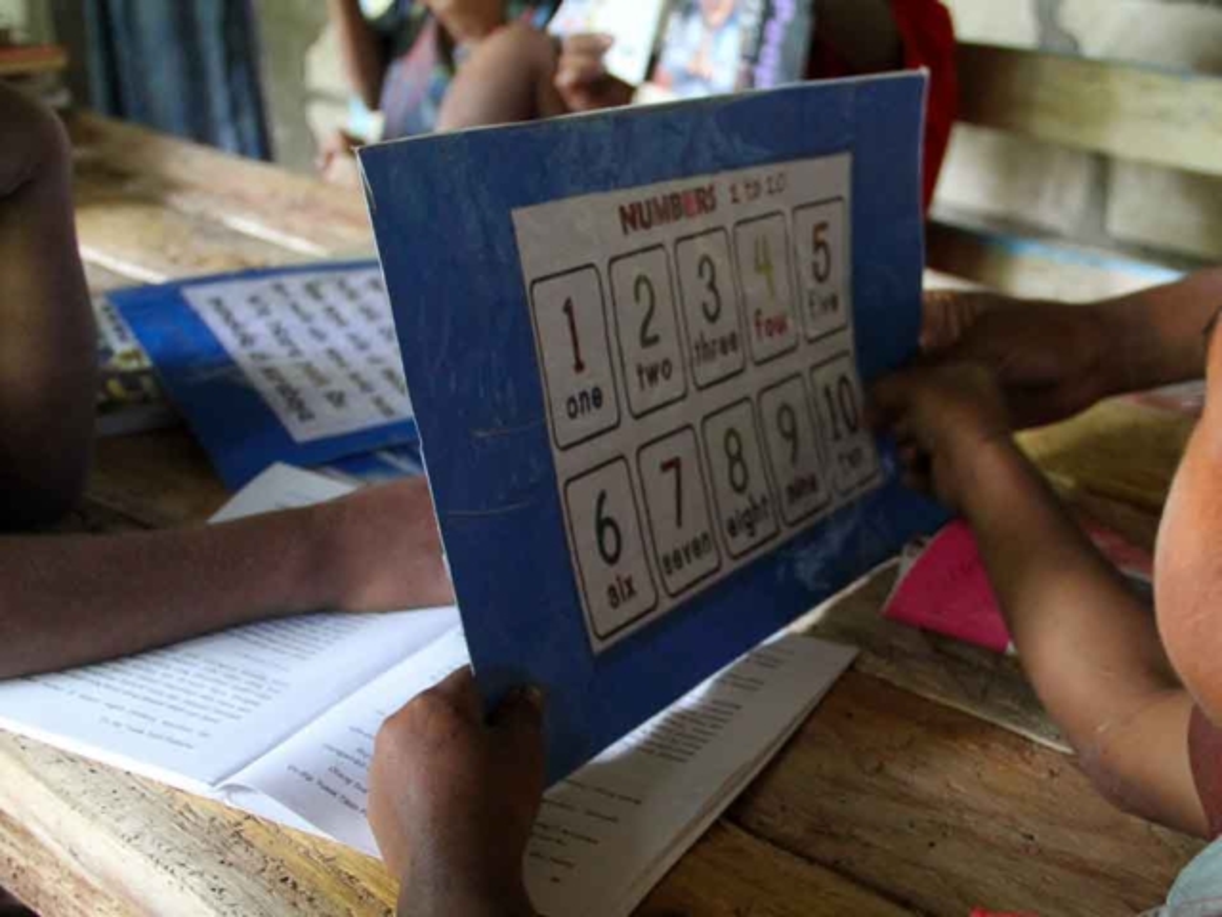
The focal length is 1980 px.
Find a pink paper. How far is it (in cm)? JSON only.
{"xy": [970, 591], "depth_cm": 98.9}
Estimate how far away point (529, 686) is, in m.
0.818
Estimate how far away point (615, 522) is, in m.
0.862
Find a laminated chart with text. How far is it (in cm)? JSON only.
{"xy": [653, 375], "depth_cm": 88.3}
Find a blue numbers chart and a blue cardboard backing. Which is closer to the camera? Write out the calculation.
Blue numbers chart: pixel (694, 375), depth ≈ 90.6 cm
Blue cardboard backing: pixel (510, 407), depth ≈ 81.2 cm
Comparison: 81.2 < 90.6
Closer: blue cardboard backing
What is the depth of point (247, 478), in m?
1.094
